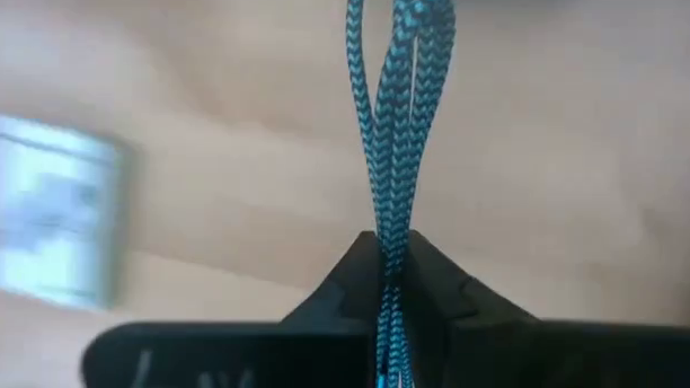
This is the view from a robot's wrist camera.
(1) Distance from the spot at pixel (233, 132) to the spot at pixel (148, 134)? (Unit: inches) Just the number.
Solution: 2.4
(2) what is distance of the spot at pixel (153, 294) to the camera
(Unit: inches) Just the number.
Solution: 9.9
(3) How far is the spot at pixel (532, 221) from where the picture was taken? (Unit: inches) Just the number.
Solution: 7.9
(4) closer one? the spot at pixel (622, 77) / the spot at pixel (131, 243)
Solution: spot at pixel (622, 77)
